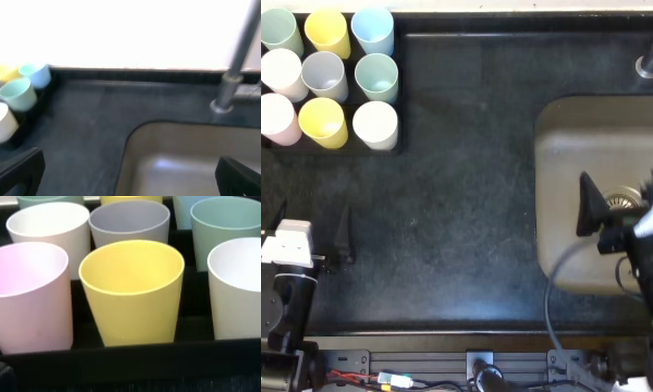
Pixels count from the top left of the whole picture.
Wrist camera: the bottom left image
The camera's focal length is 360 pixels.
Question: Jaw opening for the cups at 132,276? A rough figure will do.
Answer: 3 in

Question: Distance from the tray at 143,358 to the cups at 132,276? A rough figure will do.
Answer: 3 in

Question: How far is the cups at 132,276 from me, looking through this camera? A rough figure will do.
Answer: 12 in

